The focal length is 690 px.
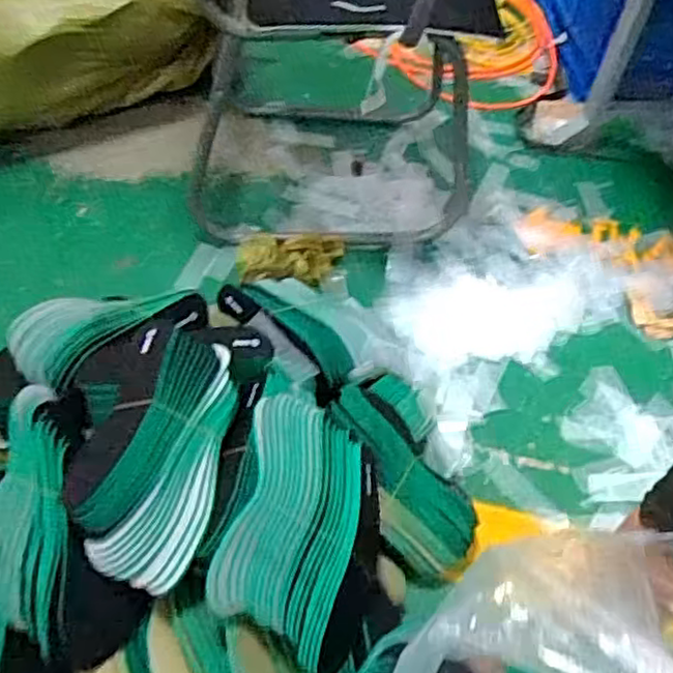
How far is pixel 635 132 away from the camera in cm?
171.0

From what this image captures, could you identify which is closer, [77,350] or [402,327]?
[77,350]

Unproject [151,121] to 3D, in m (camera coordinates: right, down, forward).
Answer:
(-0.452, -0.525, 1.692)

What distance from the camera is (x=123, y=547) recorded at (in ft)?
2.56

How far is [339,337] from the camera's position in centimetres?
115.5

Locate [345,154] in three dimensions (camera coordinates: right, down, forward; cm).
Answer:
(2.1, -42.7, 162.4)

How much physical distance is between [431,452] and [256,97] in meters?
1.09

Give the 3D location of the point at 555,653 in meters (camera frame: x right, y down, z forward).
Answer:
(0.103, 0.149, 0.324)

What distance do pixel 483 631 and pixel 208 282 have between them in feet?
3.42

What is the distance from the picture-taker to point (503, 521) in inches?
39.50

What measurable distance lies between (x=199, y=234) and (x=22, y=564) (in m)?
0.78

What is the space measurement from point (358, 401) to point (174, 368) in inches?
11.00

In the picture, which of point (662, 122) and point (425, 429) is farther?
point (662, 122)

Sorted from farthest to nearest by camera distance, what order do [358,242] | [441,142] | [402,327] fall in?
[441,142] → [358,242] → [402,327]

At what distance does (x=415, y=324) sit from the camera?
1.25m

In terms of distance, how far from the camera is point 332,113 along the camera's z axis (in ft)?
5.75

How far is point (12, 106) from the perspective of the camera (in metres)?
1.50

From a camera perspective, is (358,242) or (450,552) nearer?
(450,552)

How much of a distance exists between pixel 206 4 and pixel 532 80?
44.52 inches

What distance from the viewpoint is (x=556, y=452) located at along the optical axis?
1118 millimetres

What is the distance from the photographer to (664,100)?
1.68 meters

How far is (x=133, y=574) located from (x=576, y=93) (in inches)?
63.90

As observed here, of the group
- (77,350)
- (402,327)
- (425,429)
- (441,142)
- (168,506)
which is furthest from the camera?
(441,142)
